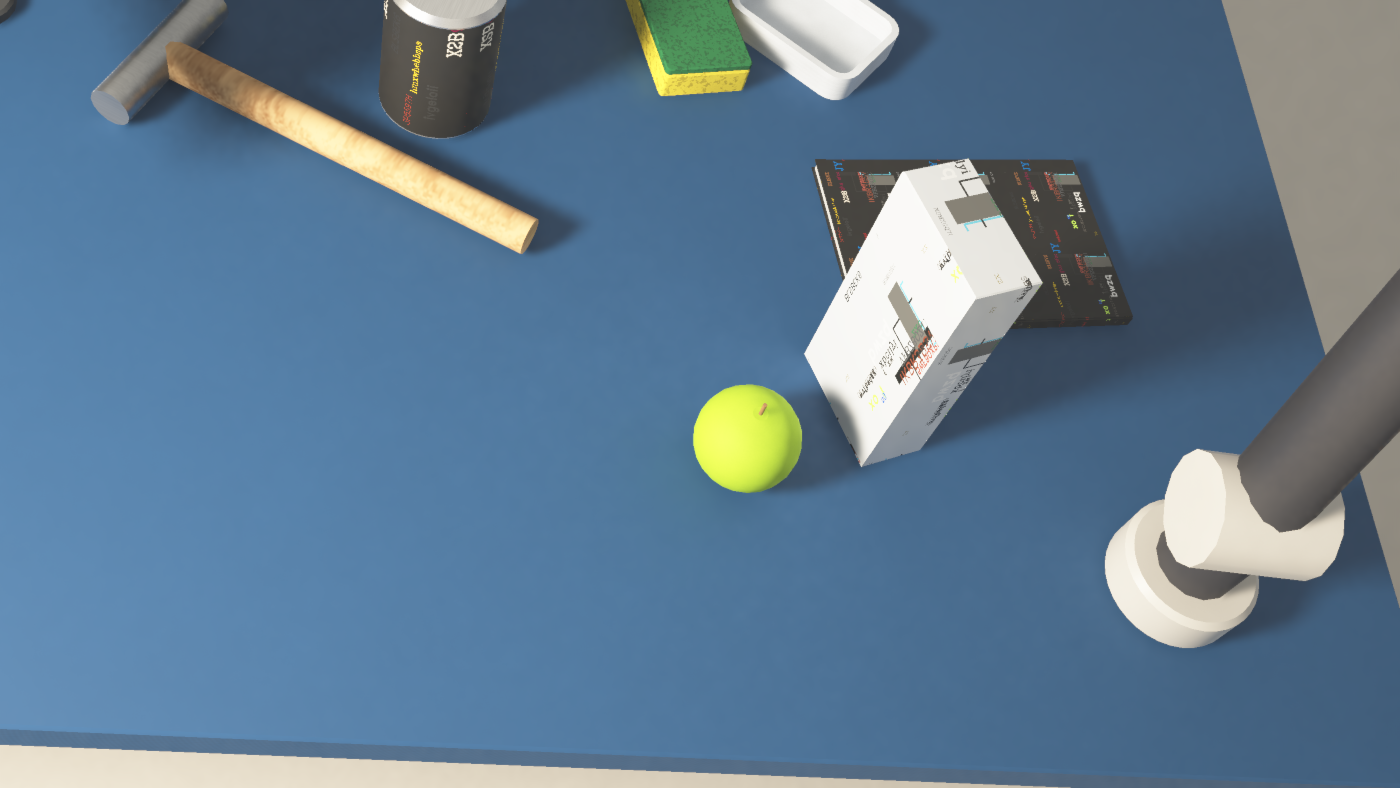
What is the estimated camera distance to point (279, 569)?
0.802 metres

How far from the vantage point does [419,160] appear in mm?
940

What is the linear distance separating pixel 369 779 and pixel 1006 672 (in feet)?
2.897

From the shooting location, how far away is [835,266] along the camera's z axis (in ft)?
3.283

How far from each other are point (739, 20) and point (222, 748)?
0.620m

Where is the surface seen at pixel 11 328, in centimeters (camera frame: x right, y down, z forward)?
(-39.1, -3.7, 83.9)

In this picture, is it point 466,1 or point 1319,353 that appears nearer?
point 466,1

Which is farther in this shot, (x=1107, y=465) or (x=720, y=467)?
(x=1107, y=465)

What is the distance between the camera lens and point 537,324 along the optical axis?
0.922 meters

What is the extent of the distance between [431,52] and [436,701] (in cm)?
39.3

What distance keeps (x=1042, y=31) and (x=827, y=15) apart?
0.183 metres

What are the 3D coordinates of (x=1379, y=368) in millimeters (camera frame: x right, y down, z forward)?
(332, -12, 721)

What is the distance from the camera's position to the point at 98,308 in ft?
2.815

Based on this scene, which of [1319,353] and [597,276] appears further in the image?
[1319,353]

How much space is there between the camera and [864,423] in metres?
0.905

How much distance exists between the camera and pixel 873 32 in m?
1.121

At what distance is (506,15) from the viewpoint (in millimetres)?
1050
